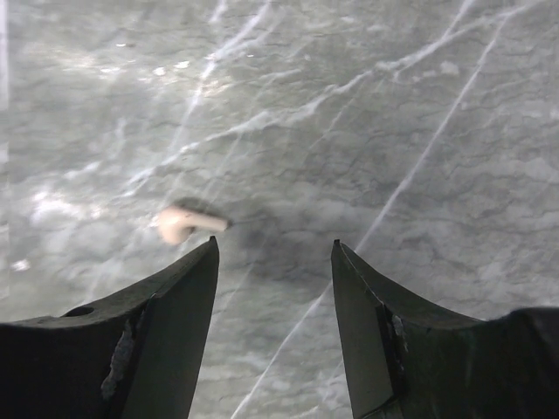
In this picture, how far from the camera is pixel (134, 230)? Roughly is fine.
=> 17cm.
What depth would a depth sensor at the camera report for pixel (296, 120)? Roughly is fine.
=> 16cm.
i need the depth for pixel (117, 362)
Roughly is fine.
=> 6cm.
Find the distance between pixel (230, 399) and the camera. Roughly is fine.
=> 20cm.
